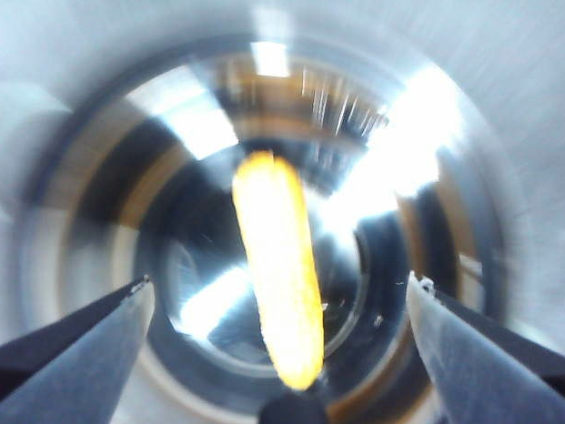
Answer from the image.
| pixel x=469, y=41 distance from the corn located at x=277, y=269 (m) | 0.258 |
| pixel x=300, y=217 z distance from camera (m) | 0.241 |
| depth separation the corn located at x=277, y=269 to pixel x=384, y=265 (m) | 0.052 |
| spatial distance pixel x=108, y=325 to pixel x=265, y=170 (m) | 0.156 |
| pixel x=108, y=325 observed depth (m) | 0.099 |
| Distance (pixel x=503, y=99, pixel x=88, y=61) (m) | 0.347 |
